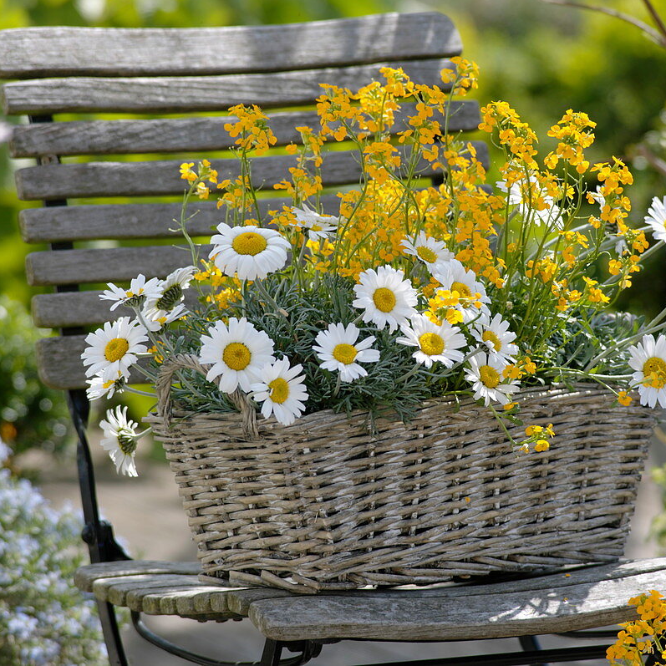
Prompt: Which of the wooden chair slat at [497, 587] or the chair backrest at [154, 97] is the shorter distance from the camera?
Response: The wooden chair slat is the nearer one.

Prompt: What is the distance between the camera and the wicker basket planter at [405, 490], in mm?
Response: Its depth is about 982 millimeters.

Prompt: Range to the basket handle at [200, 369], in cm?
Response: Around 93.7 centimeters.

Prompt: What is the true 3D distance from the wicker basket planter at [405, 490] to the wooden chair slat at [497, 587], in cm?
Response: It's about 9.2 centimeters.

